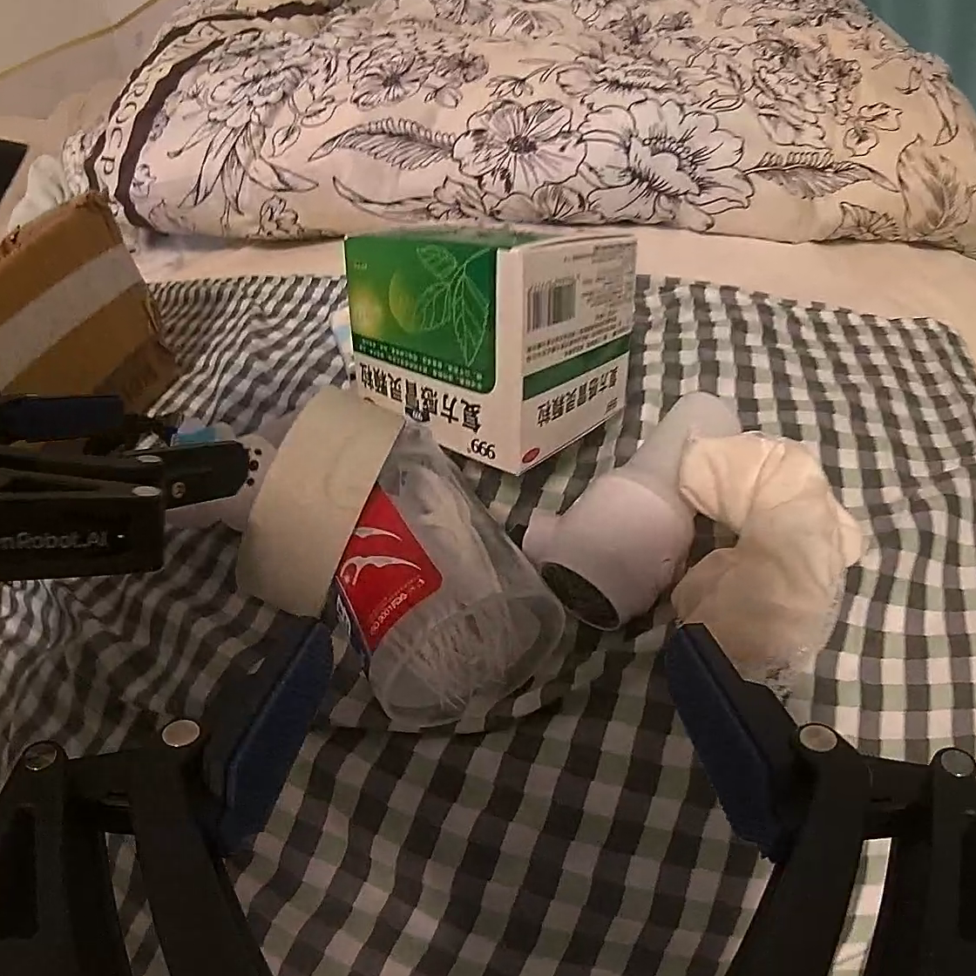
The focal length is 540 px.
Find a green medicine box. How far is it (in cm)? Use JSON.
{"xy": [493, 352], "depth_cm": 16.8}
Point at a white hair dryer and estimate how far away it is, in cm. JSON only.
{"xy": [633, 518], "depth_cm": 17.2}
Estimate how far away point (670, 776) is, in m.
0.139
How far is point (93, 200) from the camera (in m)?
0.224
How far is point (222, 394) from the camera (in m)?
0.303
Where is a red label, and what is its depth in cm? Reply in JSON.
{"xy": [388, 572], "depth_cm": 14.1}
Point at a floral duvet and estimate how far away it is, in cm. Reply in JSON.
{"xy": [589, 108], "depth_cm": 34.8}
